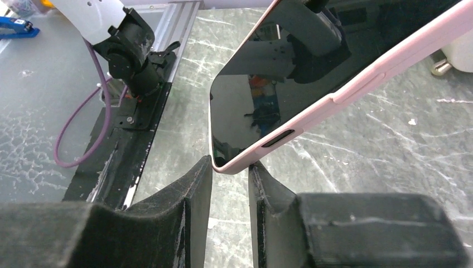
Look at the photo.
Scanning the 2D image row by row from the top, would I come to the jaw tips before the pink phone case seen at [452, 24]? no
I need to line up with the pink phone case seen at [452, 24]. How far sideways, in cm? right by 6.3 centimetres
